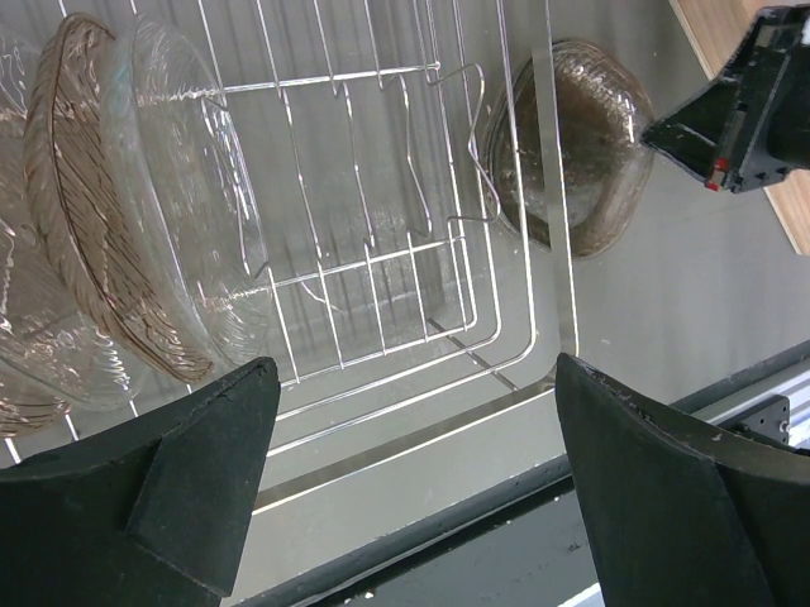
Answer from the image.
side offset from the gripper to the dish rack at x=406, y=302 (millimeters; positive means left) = 6
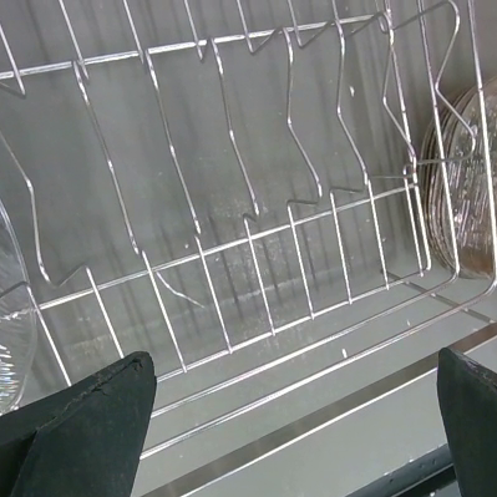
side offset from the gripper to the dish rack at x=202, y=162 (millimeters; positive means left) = 56
